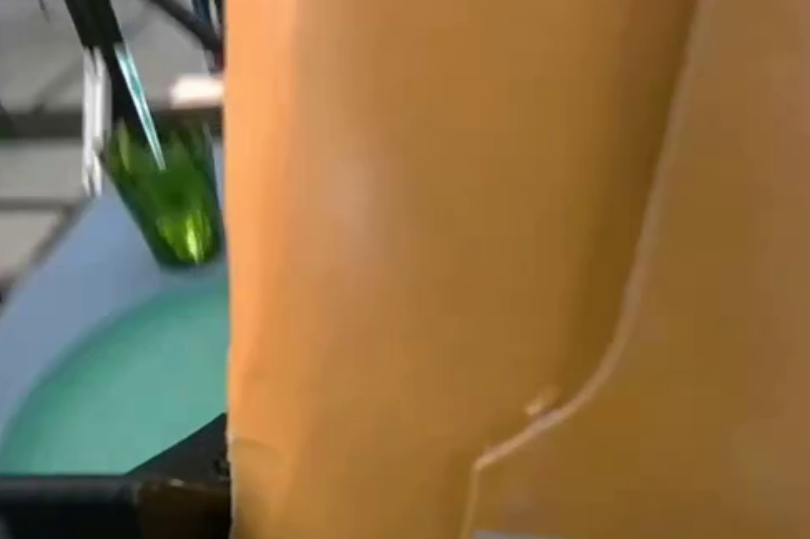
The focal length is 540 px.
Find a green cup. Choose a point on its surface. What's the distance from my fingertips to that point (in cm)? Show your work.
Where the fingertips would meet: at (429, 363), depth ≈ 10.9 cm
Green cup: at (165, 193), depth ≈ 40.4 cm
Forward = object depth − fingertip depth = 40.4 − 10.9 = 29.5 cm
Right of the fingertips ≈ -17.1 cm
Down from the fingertips ≈ -7.7 cm
Distance = √(forward² + right² + down²) = √(29.5² + (-17.1)² + (-7.7)²) = 35.0 cm
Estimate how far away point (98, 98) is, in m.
0.583
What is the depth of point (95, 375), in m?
0.356
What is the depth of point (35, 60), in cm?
309.1
